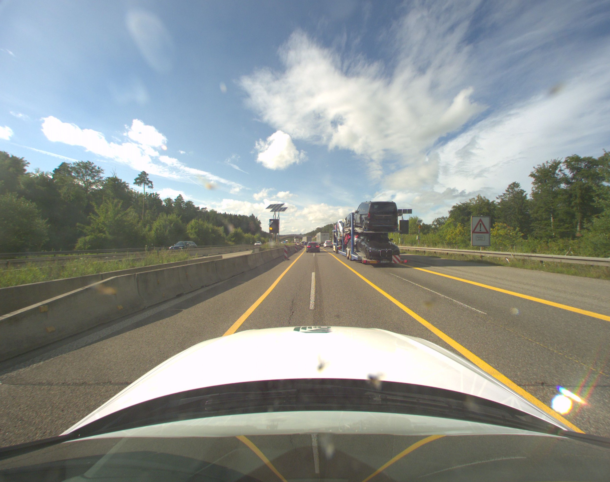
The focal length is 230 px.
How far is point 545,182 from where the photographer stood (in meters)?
58.7

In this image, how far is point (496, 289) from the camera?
689 centimetres

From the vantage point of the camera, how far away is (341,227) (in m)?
25.5

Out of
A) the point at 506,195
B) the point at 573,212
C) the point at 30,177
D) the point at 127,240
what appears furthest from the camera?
the point at 506,195

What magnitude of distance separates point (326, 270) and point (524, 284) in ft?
24.8

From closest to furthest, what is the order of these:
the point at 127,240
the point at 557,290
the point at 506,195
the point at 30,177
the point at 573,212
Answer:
the point at 557,290 < the point at 127,240 < the point at 30,177 < the point at 573,212 < the point at 506,195

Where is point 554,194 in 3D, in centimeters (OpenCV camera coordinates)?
(6030, -1095, 5618)

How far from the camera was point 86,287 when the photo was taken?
14.2 feet

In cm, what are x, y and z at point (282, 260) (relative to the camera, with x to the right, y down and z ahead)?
(-224, 169, 1872)

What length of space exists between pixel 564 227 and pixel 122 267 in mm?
82828

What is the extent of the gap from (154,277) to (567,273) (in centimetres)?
1521

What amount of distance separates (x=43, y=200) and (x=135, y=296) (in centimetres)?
5728

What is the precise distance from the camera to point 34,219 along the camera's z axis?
848 inches

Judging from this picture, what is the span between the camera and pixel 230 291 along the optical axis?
6.98 metres

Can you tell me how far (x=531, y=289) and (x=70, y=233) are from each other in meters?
54.6

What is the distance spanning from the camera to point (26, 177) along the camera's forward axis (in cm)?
4070

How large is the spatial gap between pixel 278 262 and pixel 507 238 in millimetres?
30189

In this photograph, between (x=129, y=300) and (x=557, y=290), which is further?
(x=557, y=290)

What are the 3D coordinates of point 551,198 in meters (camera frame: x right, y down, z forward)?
(61.19, -10.13, 57.72)

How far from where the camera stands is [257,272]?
11.3 m

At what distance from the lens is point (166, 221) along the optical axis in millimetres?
44108

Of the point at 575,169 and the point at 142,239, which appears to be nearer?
the point at 142,239

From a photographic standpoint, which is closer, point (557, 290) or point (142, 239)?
point (557, 290)
